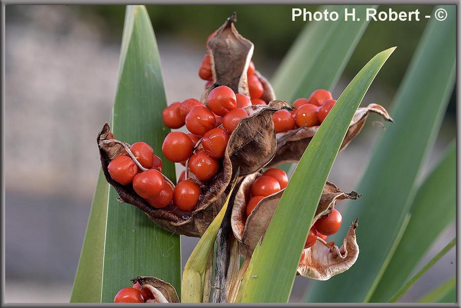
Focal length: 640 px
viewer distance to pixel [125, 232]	19.3 cm
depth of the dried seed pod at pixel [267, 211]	17.0 cm
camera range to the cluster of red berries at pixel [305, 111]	18.5 cm
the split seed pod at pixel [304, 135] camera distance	18.7 cm
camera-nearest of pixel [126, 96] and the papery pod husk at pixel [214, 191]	the papery pod husk at pixel [214, 191]
